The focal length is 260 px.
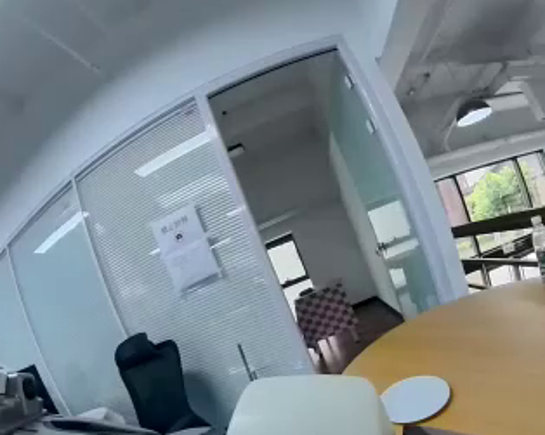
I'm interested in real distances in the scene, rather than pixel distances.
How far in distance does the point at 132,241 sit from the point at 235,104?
8.077 feet

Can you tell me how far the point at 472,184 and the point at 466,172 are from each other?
0.280 metres

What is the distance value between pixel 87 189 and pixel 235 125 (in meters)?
2.361

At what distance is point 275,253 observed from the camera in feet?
15.645

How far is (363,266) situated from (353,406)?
14.976ft

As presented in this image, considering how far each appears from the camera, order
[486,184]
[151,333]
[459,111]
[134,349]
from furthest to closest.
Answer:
1. [486,184]
2. [459,111]
3. [151,333]
4. [134,349]

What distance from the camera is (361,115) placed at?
165.7 centimetres

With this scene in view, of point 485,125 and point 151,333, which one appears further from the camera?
point 485,125

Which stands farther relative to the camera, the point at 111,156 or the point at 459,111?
the point at 459,111

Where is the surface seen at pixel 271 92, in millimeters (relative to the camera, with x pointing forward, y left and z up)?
(3495, 41, 1627)

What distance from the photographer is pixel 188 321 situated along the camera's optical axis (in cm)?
153.3

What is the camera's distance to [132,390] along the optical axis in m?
1.303

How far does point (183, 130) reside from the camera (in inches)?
67.74

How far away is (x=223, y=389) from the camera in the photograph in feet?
4.670

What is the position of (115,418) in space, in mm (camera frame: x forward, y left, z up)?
(1348, 1153, -1259)

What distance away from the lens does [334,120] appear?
232.6cm

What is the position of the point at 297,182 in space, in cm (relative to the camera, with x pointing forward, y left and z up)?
(460.7, -41.9, 59.7)

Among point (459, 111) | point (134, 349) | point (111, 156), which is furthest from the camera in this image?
point (459, 111)

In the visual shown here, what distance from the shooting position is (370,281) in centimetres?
421.1

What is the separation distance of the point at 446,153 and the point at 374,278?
2672 millimetres

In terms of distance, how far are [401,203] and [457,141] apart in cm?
398.0

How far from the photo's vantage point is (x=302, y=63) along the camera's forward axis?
1.814 meters
